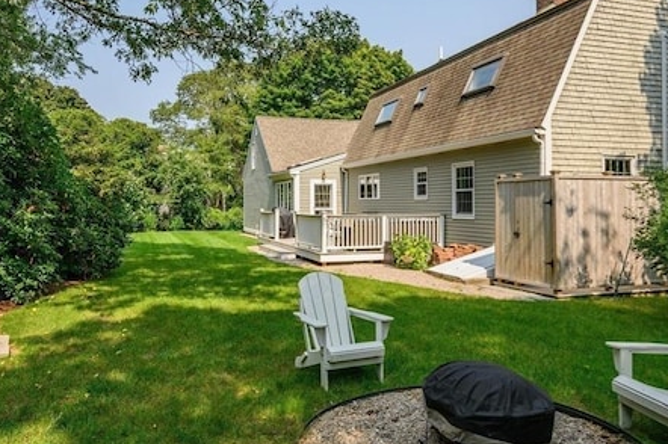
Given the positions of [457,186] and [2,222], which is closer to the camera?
[2,222]

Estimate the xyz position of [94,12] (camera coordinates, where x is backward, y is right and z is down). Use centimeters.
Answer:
(-740, -354, -309)

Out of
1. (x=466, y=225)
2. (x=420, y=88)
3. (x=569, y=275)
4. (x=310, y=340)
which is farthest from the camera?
(x=420, y=88)

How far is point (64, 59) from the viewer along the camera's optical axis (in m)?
9.30

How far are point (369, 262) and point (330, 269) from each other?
1.68m

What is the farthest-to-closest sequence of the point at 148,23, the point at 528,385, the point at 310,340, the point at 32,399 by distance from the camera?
1. the point at 148,23
2. the point at 310,340
3. the point at 32,399
4. the point at 528,385

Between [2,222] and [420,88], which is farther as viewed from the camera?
[420,88]

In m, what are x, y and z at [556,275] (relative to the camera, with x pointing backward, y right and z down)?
(-9.45, 3.90, 0.93)

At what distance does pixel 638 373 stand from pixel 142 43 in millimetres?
7576

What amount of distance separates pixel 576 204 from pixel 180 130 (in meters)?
40.1

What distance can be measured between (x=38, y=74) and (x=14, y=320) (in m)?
7.48

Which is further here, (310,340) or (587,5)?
(587,5)

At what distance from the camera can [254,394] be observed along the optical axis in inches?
186

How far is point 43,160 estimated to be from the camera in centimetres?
937

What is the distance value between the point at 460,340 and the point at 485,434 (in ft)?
10.9

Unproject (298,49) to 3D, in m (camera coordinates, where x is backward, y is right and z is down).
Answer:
(-8.02, -0.56, -2.70)

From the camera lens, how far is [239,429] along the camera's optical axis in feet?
13.2

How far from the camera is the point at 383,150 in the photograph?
1791 centimetres

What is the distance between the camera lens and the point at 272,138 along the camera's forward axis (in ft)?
84.7

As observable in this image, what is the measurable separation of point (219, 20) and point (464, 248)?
8436 mm

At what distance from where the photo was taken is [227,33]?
774 centimetres

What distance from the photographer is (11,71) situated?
997 centimetres

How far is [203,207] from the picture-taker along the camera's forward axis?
3077 cm
